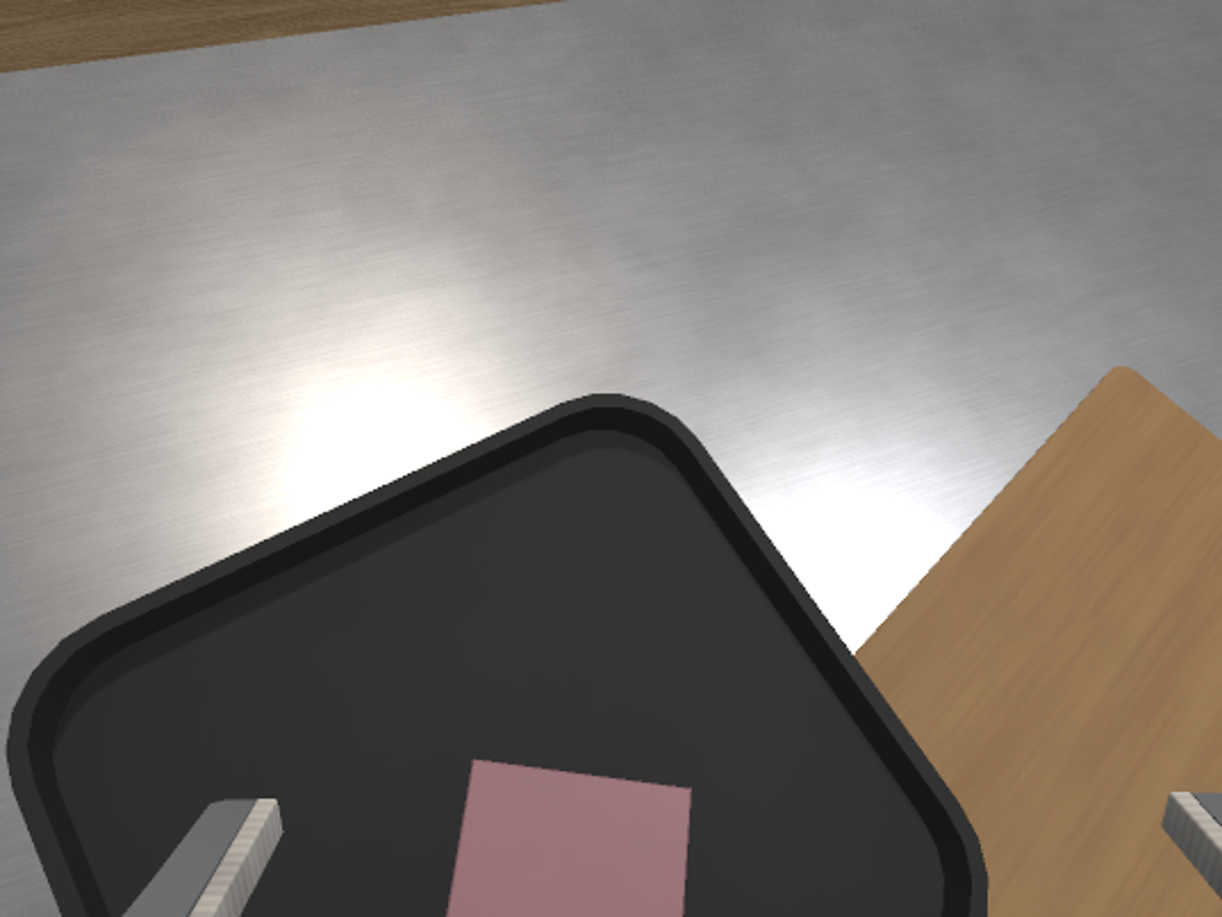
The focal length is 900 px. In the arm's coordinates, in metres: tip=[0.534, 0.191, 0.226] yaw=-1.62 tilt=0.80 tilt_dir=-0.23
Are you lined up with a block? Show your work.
Block: at (570, 863)
Where the gripper would land if it went straight down: (556, 879)
Error right in the picture ≈ 0.004 m
Error up in the picture ≈ 0.004 m
Picture right, in the arm's axes = (cos(yaw), sin(yaw)) = (cos(-1.62), sin(-1.62)) = (-0.049, -0.999)
Picture up, in the arm's axes = (-sin(yaw), cos(yaw)) = (0.999, -0.049)
Move = error right × picture right + error up × picture up = 0.004 × (-0.049, -0.999) + 0.004 × (0.999, -0.049) = (0.004, -0.004) m
Target = tip + move = (0.534, 0.191) + (0.004, -0.004) = (0.538, 0.187) m
Distance to move = √(0.004² + (-0.004)²) = 0.006 m
Lined up (within 0.02 m)? 0.006 < 0.02, so yes
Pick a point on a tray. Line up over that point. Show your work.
Tray: at (526, 654)
Where the gripper would land if it went straight down: (556, 879)
Error right in the picture ≈ -0.009 m
Error up in the picture ≈ 0.077 m
Picture right, in the arm's axes = (cos(yaw), sin(yaw)) = (cos(-1.62), sin(-1.62)) = (-0.049, -0.999)
Picture up, in the arm's axes = (-sin(yaw), cos(yaw)) = (0.999, -0.049)
Move = error right × picture right + error up × picture up = -0.009 × (-0.049, -0.999) + 0.077 × (0.999, -0.049) = (0.077, 0.005) m
Target = tip + move = (0.534, 0.191) + (0.077, 0.005) = (0.611, 0.196) m
Distance to move = √(0.077² + 0.005²) = 0.077 m
Lined up to begin with (within 0.02 m)? 0.077 ≥ 0.02, so no
